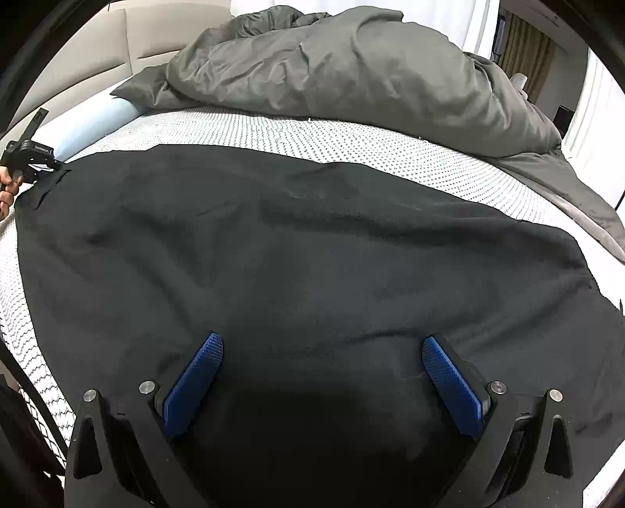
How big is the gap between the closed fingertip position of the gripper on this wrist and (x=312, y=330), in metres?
0.012

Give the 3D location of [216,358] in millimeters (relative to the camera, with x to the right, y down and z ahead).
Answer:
(-50, 42, 100)

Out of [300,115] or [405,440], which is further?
[300,115]

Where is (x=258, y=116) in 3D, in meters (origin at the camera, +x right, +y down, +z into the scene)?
(-0.127, -0.299, 0.395)

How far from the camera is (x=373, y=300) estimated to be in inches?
5.21

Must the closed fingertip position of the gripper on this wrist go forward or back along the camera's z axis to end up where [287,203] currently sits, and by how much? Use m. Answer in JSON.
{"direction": "forward", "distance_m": 0.035}

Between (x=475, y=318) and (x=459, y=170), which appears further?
(x=459, y=170)

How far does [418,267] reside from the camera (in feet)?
0.476

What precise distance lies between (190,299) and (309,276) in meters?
0.073

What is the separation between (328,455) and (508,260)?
183 mm

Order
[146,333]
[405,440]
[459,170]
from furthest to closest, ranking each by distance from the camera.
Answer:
[459,170] → [146,333] → [405,440]

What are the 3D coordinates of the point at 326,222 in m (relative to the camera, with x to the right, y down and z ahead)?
(0.002, -0.030, 0.158)

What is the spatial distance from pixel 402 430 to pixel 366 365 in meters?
0.038

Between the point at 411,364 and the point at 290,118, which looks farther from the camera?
the point at 290,118

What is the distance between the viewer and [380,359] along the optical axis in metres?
0.114

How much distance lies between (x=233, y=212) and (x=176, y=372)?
119 mm

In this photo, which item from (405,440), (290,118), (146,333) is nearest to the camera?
(405,440)

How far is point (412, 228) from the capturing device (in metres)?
0.155

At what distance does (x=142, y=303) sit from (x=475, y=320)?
0.210 m

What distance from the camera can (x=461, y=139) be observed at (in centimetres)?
34.2

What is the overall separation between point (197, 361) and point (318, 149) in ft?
0.902

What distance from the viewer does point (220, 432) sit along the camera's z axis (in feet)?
0.272

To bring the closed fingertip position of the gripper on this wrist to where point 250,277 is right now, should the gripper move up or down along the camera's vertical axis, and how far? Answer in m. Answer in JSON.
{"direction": "up", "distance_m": 0.031}

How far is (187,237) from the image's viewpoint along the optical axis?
147 millimetres

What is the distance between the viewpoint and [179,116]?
41.7 cm

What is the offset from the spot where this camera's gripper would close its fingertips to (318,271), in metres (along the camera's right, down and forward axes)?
(-0.004, -0.035, 0.011)

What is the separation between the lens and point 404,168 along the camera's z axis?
26.4 centimetres
